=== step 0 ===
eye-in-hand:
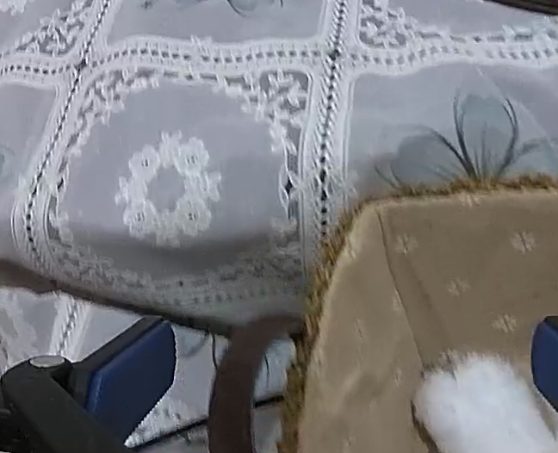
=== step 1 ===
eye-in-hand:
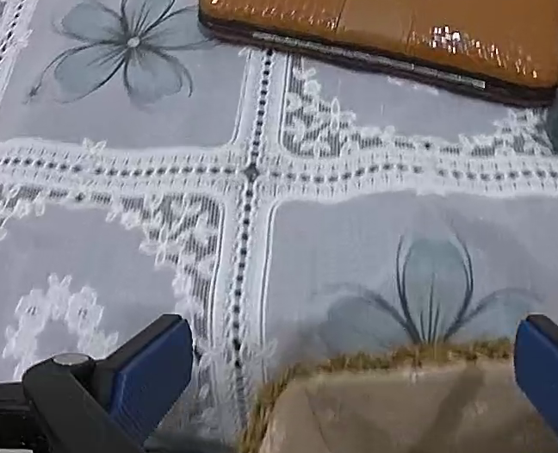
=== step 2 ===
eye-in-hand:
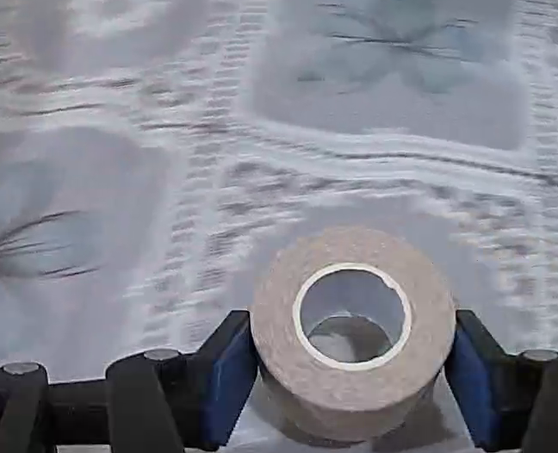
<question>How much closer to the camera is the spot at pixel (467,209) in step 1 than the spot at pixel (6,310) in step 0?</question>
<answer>10.7 cm</answer>
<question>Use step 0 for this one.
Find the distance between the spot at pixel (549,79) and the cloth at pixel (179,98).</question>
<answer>15.5 cm</answer>
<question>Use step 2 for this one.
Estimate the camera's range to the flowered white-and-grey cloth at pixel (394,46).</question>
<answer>25.9 cm</answer>
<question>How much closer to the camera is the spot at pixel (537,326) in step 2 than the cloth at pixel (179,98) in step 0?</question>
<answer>7.8 cm</answer>
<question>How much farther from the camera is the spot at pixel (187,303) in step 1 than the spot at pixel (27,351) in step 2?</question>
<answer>2.8 cm</answer>
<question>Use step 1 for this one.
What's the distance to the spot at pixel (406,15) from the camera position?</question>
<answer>24.0 cm</answer>
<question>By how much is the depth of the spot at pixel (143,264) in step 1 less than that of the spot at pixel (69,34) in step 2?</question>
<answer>4.6 cm</answer>
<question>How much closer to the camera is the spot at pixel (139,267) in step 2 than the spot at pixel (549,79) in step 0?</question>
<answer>4.1 cm</answer>
